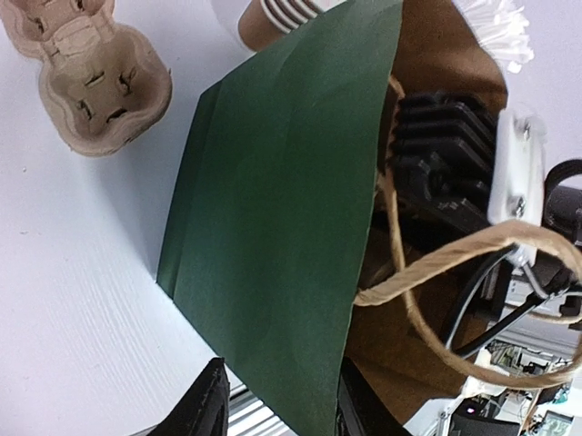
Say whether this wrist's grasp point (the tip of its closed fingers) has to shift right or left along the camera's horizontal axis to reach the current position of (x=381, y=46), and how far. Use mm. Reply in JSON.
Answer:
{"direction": "right", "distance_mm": 34}

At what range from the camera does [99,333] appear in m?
0.273

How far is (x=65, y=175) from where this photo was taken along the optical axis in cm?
25.0

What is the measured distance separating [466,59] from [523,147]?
9.2 centimetres

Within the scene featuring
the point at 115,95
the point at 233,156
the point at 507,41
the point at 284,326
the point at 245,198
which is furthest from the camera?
the point at 507,41

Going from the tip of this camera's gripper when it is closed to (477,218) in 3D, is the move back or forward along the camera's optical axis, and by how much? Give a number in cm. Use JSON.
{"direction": "back", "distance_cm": 2.3}

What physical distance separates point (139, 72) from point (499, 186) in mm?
270

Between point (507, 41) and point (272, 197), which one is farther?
point (507, 41)

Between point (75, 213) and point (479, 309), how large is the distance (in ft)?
1.083

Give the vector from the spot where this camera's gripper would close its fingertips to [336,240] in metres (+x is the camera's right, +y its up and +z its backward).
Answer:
(0.017, 0.044, 0.001)

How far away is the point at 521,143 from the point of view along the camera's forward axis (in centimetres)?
7.3

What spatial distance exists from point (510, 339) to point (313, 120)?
0.889m

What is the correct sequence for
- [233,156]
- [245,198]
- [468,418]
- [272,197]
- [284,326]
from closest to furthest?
[284,326] → [272,197] → [245,198] → [233,156] → [468,418]

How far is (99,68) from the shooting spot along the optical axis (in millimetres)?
227

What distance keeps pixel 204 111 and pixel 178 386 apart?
0.316 m

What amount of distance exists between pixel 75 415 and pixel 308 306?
36.2 centimetres

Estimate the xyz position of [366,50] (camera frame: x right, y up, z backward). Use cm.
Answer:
(3.0, 5.8, -9.8)

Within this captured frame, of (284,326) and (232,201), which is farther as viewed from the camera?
(232,201)

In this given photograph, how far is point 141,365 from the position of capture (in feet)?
0.977

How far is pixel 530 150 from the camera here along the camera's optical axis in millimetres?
77

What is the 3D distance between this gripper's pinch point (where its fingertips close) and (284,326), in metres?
0.019

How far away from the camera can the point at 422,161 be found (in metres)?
0.072

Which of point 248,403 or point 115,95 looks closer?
point 115,95

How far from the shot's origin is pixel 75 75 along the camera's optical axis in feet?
0.701

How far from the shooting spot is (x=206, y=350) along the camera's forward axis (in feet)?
1.112

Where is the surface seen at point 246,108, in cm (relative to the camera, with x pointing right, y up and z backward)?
(-2.3, 6.6, -18.8)

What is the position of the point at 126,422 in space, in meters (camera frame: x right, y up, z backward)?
(-0.191, -0.258, -0.285)
